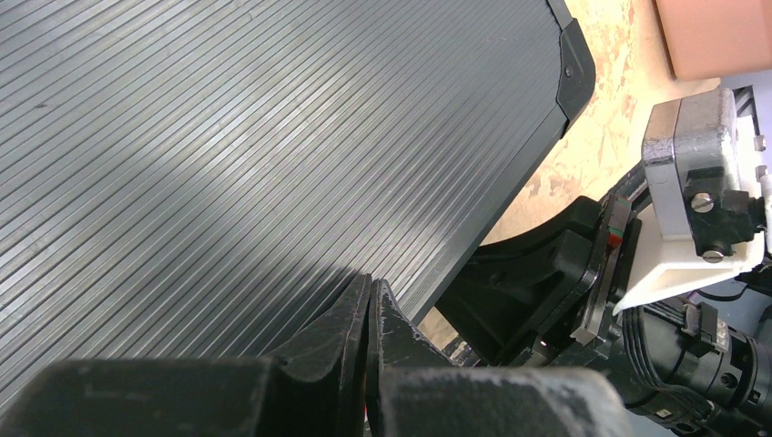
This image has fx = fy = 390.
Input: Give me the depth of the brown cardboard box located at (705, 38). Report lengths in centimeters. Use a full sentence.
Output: The distance between the lens and the brown cardboard box located at (705, 38) is 40.9 centimeters.
